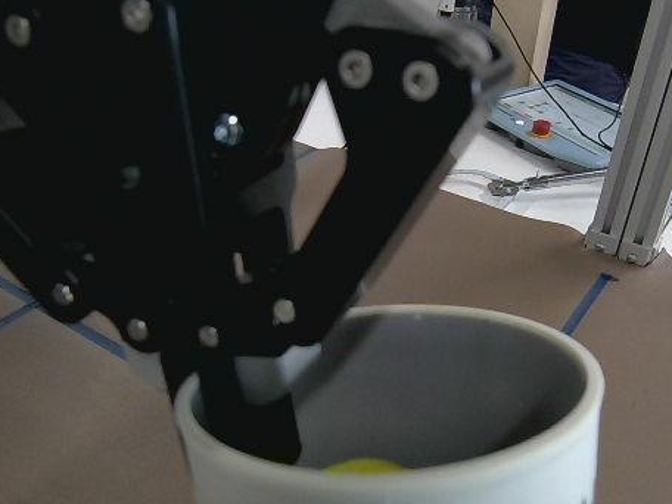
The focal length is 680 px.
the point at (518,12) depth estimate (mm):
1258
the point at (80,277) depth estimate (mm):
161
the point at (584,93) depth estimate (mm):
1237
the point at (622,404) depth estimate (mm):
505
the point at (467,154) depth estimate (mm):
1100
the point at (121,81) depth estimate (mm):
135
